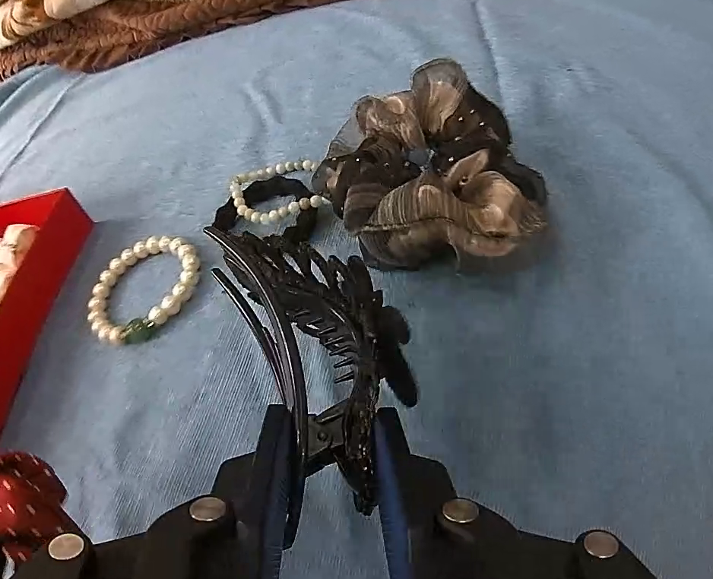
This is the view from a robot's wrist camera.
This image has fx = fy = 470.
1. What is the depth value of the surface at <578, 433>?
I'd estimate 14.6 cm.
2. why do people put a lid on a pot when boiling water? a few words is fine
so it heats up faster
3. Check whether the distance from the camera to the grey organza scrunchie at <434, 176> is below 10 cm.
no
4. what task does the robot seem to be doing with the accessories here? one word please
sorting
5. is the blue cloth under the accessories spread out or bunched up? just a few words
spread out, mostly flat
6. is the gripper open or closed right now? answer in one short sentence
it's closed around a black hair claw clip.
